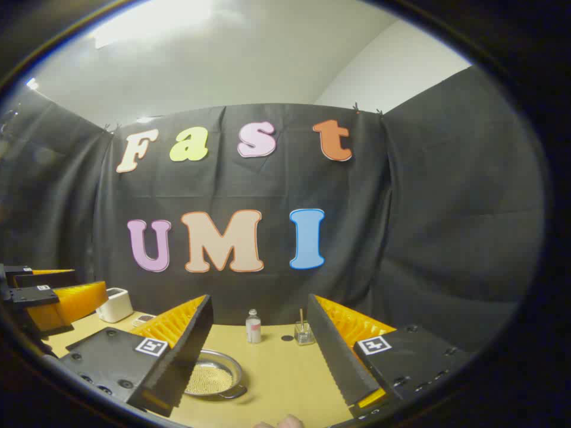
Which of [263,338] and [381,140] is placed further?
[381,140]

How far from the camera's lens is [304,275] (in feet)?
2.87

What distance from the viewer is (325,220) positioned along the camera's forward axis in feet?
3.00

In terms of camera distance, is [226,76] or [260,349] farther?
[226,76]

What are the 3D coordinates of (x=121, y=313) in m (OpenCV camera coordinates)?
(-0.779, 0.558, 0.547)

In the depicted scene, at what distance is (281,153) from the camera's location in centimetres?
93.3

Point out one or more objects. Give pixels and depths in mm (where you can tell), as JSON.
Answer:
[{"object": "small glass jar", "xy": [303, 332]}, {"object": "pot", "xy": [216, 373]}, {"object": "bottle", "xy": [252, 326], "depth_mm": 643}]

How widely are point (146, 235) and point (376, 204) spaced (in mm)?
1216

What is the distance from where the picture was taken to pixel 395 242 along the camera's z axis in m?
0.87

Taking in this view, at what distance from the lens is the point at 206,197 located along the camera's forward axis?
33.83 inches

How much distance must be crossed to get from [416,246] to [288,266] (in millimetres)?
629

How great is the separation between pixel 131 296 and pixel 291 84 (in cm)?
275.6

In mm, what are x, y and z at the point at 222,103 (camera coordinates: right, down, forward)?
(-777, -1678, 2034)

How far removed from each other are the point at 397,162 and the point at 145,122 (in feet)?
5.37

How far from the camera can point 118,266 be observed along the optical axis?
73.6 centimetres

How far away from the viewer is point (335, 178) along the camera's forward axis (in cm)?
94.0

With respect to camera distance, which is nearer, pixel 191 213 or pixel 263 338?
pixel 263 338

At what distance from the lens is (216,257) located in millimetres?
824
